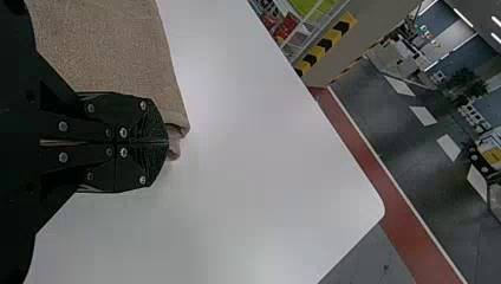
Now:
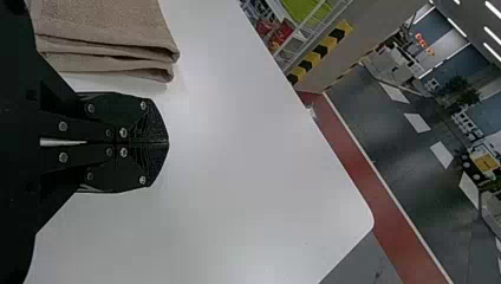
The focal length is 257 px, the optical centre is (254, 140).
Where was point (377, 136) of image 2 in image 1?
[383, 130]
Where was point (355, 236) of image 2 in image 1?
[366, 221]
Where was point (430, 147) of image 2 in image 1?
[437, 140]
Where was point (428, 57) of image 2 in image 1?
[434, 49]
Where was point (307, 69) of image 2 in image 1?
[312, 63]
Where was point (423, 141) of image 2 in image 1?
[429, 134]
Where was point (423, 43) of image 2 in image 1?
[429, 34]
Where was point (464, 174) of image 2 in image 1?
[472, 167]
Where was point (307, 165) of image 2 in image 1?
[318, 153]
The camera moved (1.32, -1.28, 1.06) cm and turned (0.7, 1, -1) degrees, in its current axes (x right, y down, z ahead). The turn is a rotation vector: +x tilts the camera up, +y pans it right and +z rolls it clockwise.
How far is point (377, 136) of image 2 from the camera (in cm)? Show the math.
Match in image 1: (383, 130)
Lens distortion: small
Without the rotation = (383, 130) rotated by (-0.7, -1, 1) degrees = (378, 135)
Disparity in x = 378 - 377 = 1 px, too small to triangulate
Depth by eye ≈ 374.5 cm
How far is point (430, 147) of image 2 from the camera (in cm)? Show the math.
Match in image 1: (437, 140)
Lens distortion: small
Without the rotation = (437, 140) rotated by (-0.7, -1, 1) degrees = (430, 146)
Disparity in y = 146 - 147 = -1 px, too small to triangulate
Depth by eye ≈ 565.7 cm
